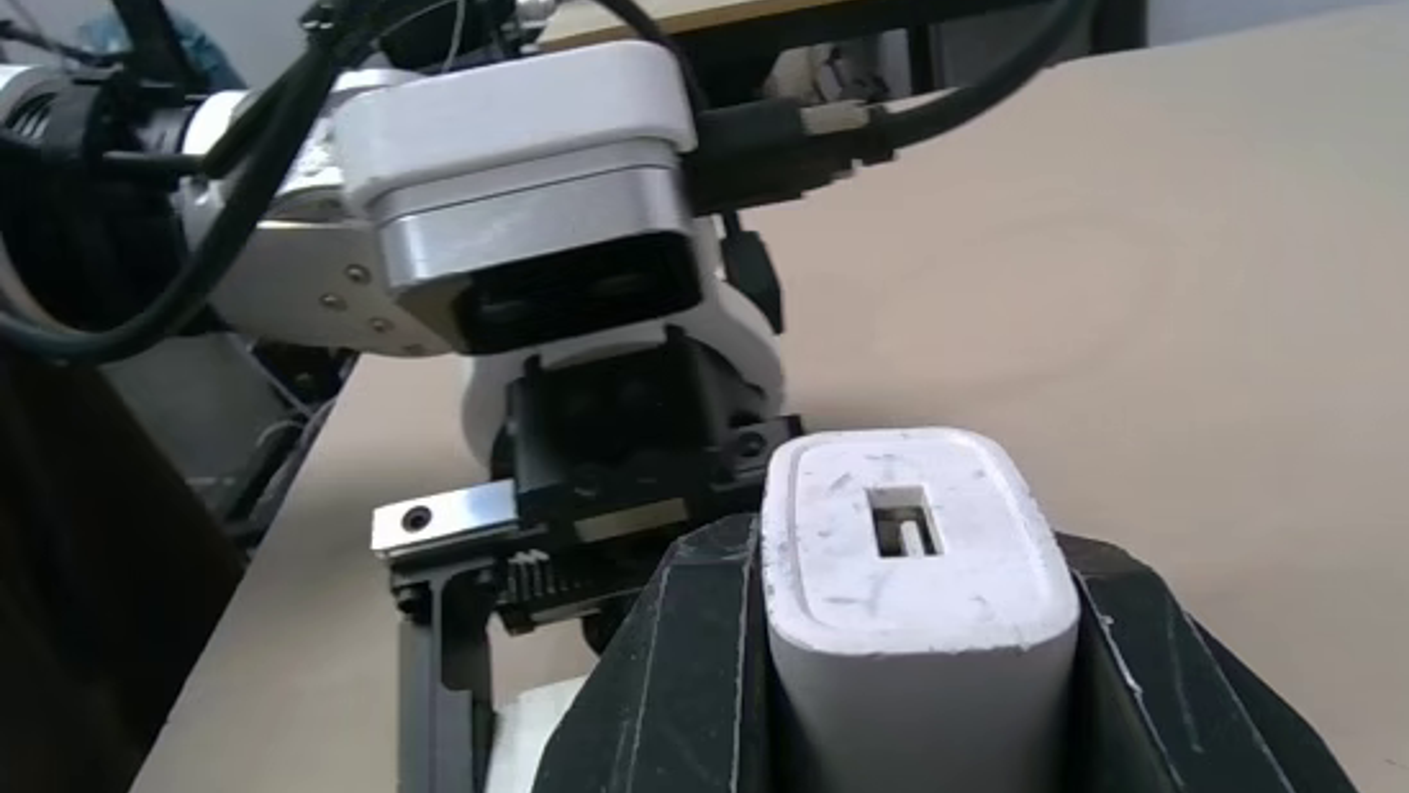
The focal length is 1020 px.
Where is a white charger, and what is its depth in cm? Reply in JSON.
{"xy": [920, 599], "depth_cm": 7.1}
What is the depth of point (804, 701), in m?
0.07
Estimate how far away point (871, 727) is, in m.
0.07
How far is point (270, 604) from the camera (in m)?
0.27
